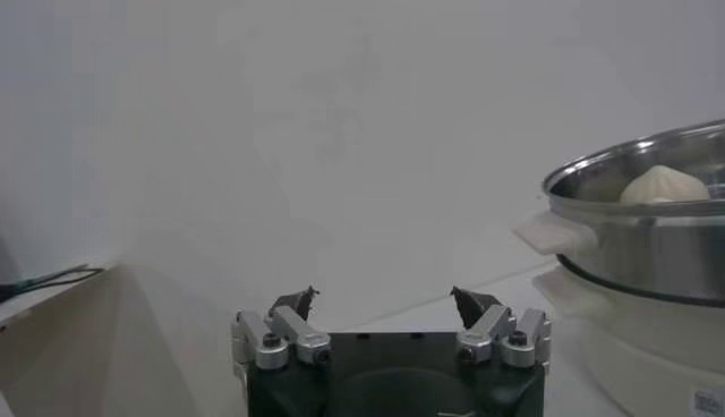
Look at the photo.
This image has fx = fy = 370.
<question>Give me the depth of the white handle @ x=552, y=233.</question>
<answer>I'd estimate 0.324m.</answer>
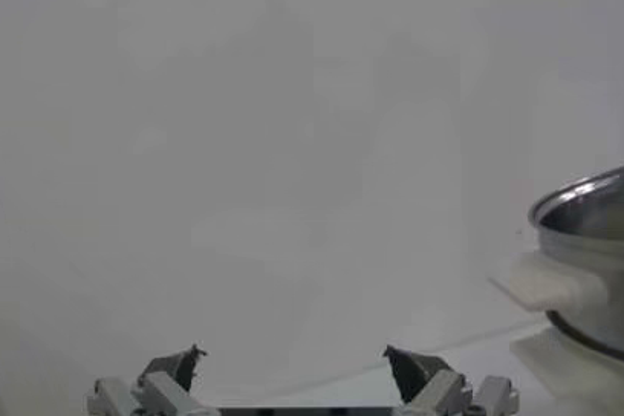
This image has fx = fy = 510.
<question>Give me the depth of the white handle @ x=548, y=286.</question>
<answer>I'd estimate 0.310m.</answer>
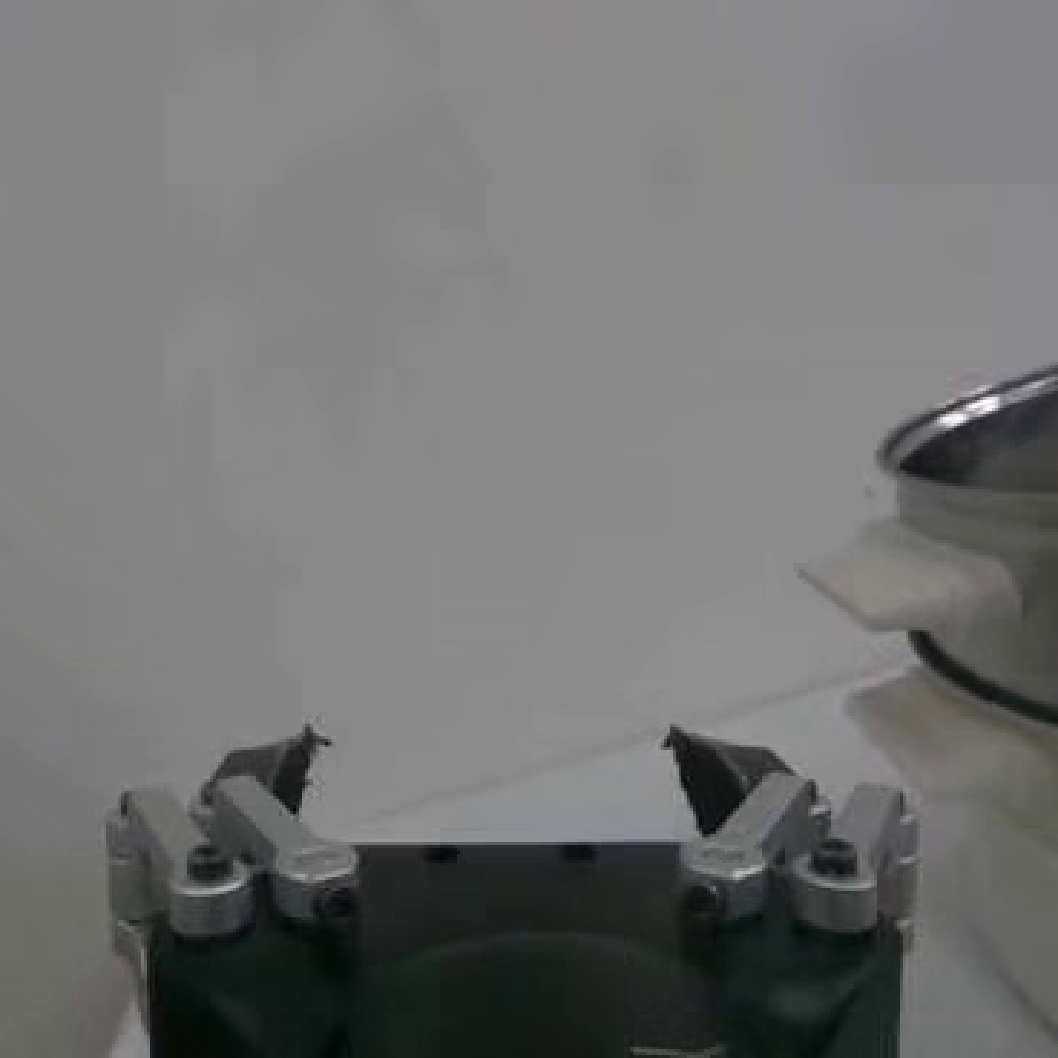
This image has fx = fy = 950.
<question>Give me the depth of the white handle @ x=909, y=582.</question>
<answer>I'd estimate 0.308m.</answer>
